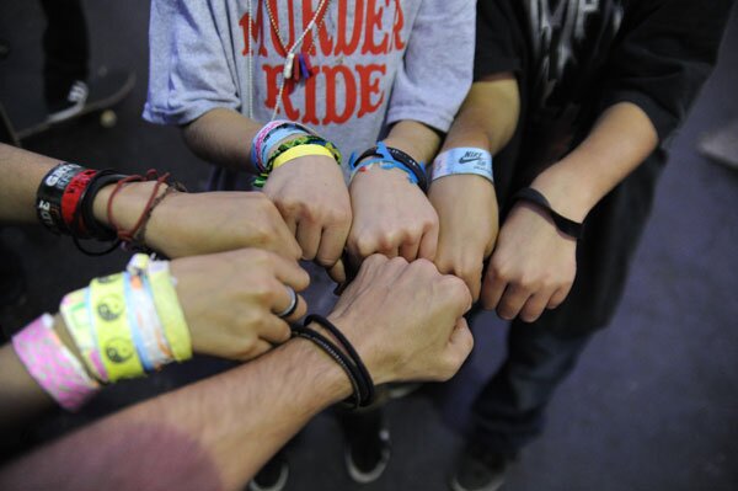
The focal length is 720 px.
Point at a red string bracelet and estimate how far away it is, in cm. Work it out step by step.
Pixel: (146, 207)
Opposite edges: (116, 233), (155, 170)
Size in the image = sqrt((155 - 116)^2 + (233 - 170)^2) = 74 px
Real size: about 4.8 cm
Depth = focal length * real size / size in the image = 720 * 4.8 / 74 = 46.7 cm
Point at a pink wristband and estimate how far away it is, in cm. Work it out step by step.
Pixel: (53, 364)
Opposite edges: (25, 327), (83, 404)
Size in the image = sqrt((83 - 25)^2 + (404 - 327)^2) = 96 px
Real size: about 5.2 cm
Depth = focal length * real size / size in the image = 720 * 5.2 / 96 = 39.0 cm
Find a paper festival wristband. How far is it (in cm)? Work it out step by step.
Pixel: (148, 313)
Opposite edges: (133, 255), (160, 366)
Size in the image = sqrt((160 - 133)^2 + (366 - 255)^2) = 114 px
Real size: about 6.4 cm
Depth = focal length * real size / size in the image = 720 * 6.4 / 114 = 40.4 cm
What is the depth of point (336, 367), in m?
0.431
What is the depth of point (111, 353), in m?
0.397
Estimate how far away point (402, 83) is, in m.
0.564
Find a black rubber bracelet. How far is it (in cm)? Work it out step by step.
Pixel: (351, 355)
Opposite edges: (315, 314), (373, 401)
Size in the image = sqrt((373 - 315)^2 + (401 - 314)^2) = 105 px
Real size: about 6.3 cm
Depth = focal length * real size / size in the image = 720 * 6.3 / 105 = 43.2 cm
